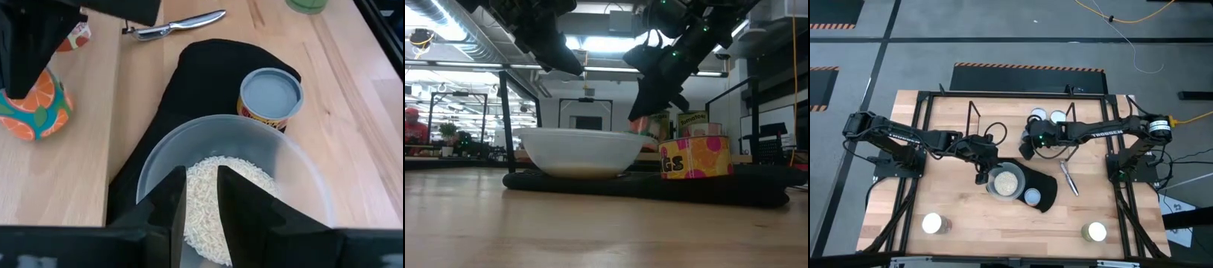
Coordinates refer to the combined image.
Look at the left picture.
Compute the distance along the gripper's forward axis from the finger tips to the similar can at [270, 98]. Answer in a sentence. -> Looking down the gripper's axis, the fingertips are behind the similar can at [270, 98] by 16.8 centimetres.
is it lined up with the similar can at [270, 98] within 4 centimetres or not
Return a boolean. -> False
